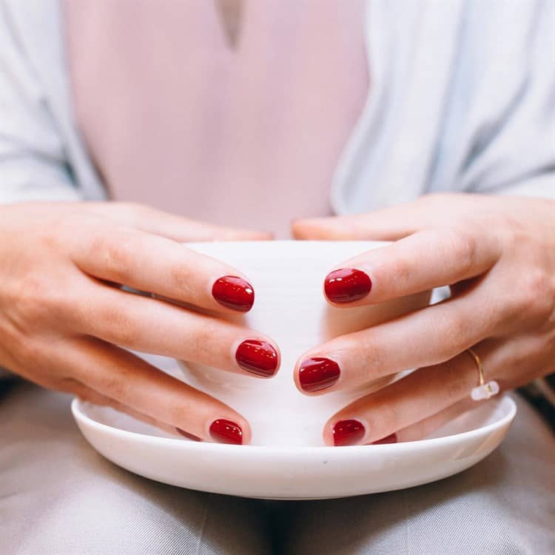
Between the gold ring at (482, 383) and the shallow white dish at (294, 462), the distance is 11.1 centimetres.
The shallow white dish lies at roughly 29.4 centimetres from the camera.
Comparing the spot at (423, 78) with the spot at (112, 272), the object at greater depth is the spot at (423, 78).
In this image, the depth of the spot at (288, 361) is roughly 33.8 centimetres.
